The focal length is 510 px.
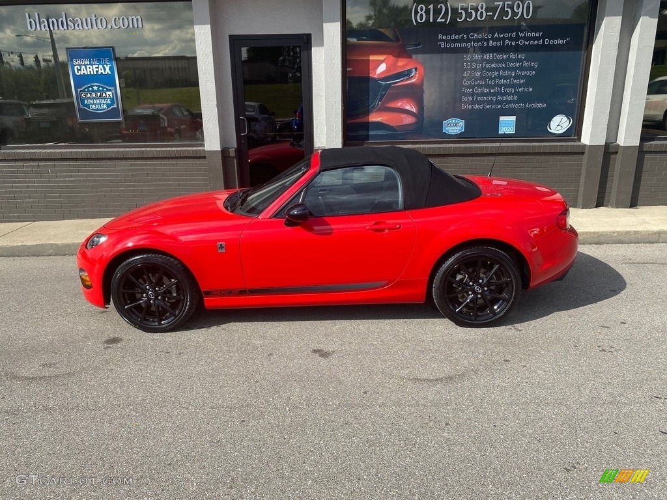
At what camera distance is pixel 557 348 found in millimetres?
3979

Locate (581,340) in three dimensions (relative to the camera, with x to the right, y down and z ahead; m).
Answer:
(1.98, 0.72, 4.11)

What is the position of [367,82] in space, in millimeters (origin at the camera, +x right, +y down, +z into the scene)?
(540, -2650, 8125)

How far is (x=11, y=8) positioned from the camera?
801 cm

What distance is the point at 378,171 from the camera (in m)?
4.46

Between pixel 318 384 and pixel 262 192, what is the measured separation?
6.63ft

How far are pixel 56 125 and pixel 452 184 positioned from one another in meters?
6.87

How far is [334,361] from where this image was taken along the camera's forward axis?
3.88m

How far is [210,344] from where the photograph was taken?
4238mm

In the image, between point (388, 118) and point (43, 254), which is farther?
point (388, 118)

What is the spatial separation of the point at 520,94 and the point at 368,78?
2417 mm

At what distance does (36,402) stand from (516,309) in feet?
12.9

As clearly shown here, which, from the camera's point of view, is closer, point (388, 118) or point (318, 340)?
point (318, 340)

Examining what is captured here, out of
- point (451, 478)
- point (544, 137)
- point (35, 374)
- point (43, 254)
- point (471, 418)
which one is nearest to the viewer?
point (451, 478)

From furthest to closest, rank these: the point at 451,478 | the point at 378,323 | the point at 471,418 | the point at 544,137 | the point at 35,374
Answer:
the point at 544,137 > the point at 378,323 > the point at 35,374 > the point at 471,418 > the point at 451,478

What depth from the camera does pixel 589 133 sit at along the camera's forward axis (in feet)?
25.7

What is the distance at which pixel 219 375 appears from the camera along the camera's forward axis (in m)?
3.74

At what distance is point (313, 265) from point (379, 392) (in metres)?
1.28

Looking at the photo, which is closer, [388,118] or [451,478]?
[451,478]

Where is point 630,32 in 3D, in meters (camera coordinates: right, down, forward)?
(4.37, -3.21, 7.57)

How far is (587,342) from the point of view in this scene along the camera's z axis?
4074 millimetres

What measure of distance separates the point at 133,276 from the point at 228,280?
0.84 meters

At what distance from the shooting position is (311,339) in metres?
4.26
